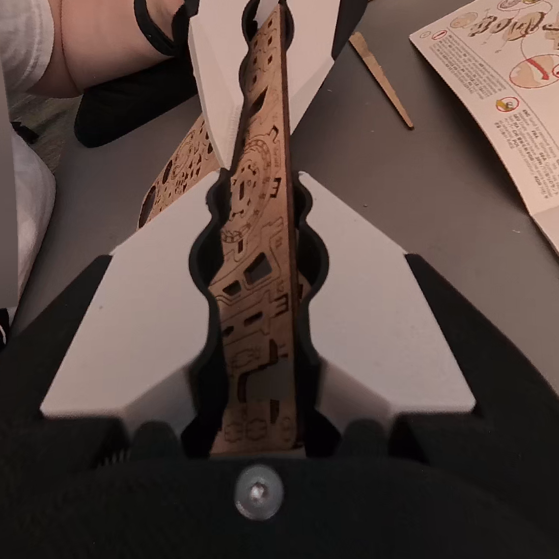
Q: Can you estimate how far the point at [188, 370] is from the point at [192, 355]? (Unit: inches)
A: The straight-line distance between the point at [192, 355] and the point at [188, 370] is 0.1 inches.
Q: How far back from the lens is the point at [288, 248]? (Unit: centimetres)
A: The camera sees the point at [288, 248] at a depth of 11.2 centimetres.
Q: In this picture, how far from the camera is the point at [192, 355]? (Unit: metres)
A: Along the camera's viewing axis, the point at [192, 355] is 0.074 metres out.
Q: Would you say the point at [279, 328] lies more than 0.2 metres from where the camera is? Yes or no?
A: no
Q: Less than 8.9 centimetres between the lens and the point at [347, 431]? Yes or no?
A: yes
